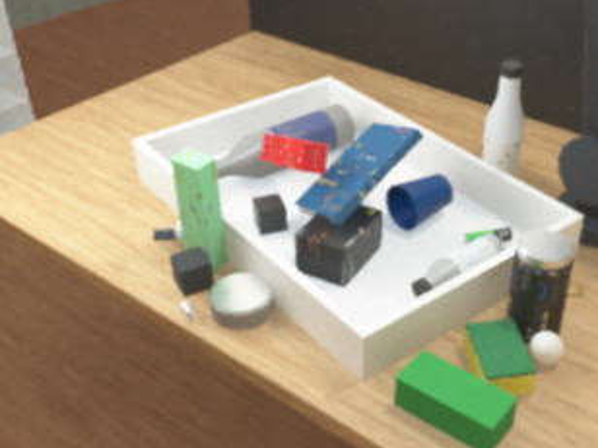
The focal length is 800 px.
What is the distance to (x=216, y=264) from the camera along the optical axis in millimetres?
1154

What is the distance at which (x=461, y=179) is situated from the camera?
50.31 inches

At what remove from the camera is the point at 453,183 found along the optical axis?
4.259 feet

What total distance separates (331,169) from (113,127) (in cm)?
51.9

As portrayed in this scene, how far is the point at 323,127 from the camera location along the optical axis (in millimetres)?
1365

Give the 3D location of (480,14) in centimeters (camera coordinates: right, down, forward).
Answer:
(33.9, -39.3, 147.6)

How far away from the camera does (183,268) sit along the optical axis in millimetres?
1094

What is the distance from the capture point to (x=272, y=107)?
1.45 meters

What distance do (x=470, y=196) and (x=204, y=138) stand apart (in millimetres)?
467

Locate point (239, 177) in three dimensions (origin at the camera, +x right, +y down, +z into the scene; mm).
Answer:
(-99, -79, 1364)

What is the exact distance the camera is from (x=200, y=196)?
1.08 m

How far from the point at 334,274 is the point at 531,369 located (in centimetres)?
30.8

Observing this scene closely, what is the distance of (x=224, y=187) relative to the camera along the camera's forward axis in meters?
1.34

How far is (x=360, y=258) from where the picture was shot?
1.12m

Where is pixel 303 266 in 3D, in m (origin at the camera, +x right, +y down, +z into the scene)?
(0.007, 0.060, 1.128)
